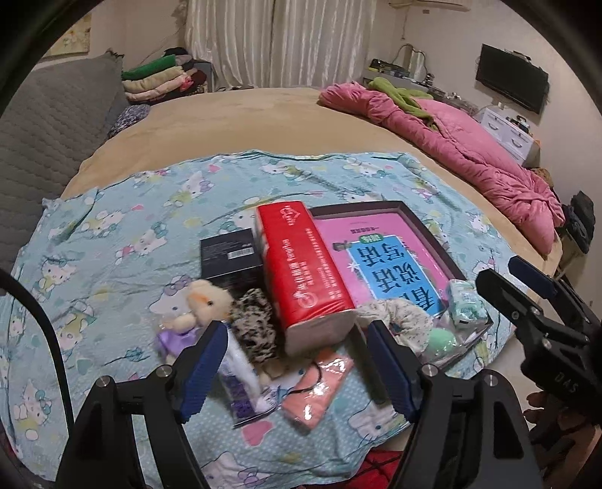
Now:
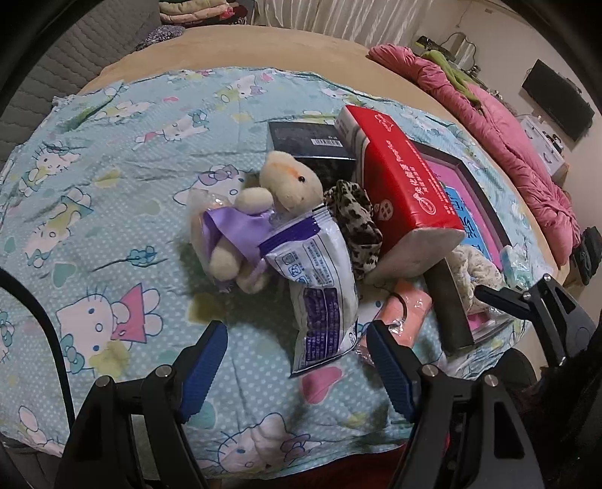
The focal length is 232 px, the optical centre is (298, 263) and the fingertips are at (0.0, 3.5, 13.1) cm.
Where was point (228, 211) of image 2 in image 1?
[169, 333]
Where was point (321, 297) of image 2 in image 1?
[231, 380]
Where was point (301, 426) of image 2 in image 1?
[248, 461]
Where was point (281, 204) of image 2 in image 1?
[201, 322]
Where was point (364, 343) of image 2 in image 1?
[284, 404]
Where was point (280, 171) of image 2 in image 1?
[195, 300]
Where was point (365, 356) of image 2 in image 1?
[288, 413]
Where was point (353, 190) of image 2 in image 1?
[251, 299]
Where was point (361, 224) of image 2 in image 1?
[241, 335]
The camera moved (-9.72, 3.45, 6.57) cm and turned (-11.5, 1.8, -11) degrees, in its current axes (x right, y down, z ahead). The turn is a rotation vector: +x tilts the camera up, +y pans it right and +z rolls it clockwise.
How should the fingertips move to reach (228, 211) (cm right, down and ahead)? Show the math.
Match in image 1: (169, 333)
Lens distortion: too large to triangulate
Depth by eye: about 13.0 cm
Right of the camera: about -4.1 cm
Down from the camera: about -3.0 cm
Offset = (right, down, depth) - fingertips = (-4.1, -3.0, 13.0) - (0.0, 3.5, 13.1) = (-4.1, -6.5, -0.1) cm
Would closing now pinch that exact spot? no
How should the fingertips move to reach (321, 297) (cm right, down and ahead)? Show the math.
Match in image 1: (231, 380)
Lens distortion: too large to triangulate
Depth by eye: about 13.4 cm
Right of the camera = (x - centre x) * depth / focal length = (321 - 298) * 13.4 / 232 = 1.3 cm
Down from the camera = (y - centre y) * depth / focal length = (297 - 263) * 13.4 / 232 = 2.0 cm
Offset = (right, down, depth) - fingertips = (1.3, 2.0, 13.4) - (0.0, 3.5, 13.1) = (1.3, -1.5, 0.3) cm
Would closing now pinch that exact spot? maybe
